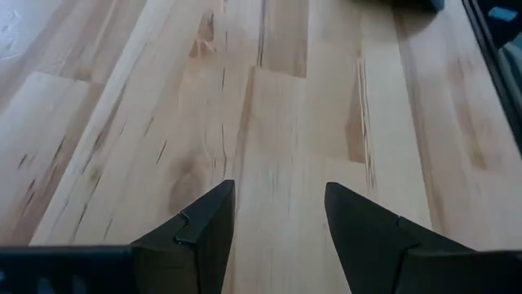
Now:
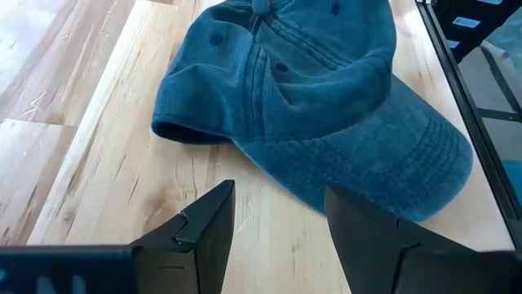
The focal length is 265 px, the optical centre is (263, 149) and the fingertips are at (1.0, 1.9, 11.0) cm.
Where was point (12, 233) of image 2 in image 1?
[38, 185]
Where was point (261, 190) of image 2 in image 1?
[292, 163]
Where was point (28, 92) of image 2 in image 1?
[55, 46]
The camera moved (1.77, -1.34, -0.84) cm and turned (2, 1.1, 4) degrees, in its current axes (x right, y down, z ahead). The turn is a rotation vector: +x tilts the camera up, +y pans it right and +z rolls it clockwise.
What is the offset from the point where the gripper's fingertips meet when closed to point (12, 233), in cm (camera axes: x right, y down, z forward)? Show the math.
Match in image 1: (38, 185)
Lens distortion: small
Without the rotation = (38, 185) rotated by (-2, -1.1, -4) degrees = (31, 211)
Disparity in y = 211 - 233 = -22 px
Pixels from centre = 211 - 149 = 62 px
Depth = (focal length * move down - pixels from centre * move ahead) / disparity = (265 * (-1.34) - 62 * (-0.84)) / (-22) = (-355.1 - (-52.08)) / (-22) = -303.02 / (-22) = 13.8 cm
Right of the camera = (x - centre x) * depth / focal length = (12 - 263) * 13.8 / 265 = -13.1 cm
Down from the camera = (y - centre y) * depth / focal length = (233 - 149) * 13.8 / 265 = 4.4 cm
From the fingertips = (right, down, depth) - fingertips = (-13.1, 4.4, 13.8) - (1.0, 1.9, 11.0) = (-14.1, 2.5, 2.8) cm
Would the fingertips close on that exact spot? no
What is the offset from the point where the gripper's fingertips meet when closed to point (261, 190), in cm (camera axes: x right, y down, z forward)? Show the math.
Match in image 1: (292, 163)
Lens distortion: small
Without the rotation = (292, 163) rotated by (-2, -1.1, -4) degrees = (288, 170)
Disparity in x = 288 - 261 = 27 px
Pixels from centre = 288 - 263 = 25 px
Depth = (focal length * move right - pixels from centre * move ahead) / disparity = (265 * 1.77 - 25 * (-0.84)) / 27 = (469.05 - (-21)) / 27 = 490.05 / 27 = 18.2 cm
Right of the camera = (x - centre x) * depth / focal length = (261 - 263) * 18.2 / 265 = -0.1 cm
Down from the camera = (y - centre y) * depth / focal length = (190 - 149) * 18.2 / 265 = 2.8 cm
From the fingertips = (right, down, depth) - fingertips = (-0.1, 2.8, 18.2) - (1.0, 1.9, 11.0) = (-1.1, 0.9, 7.2) cm
Would the fingertips close on that exact spot? no
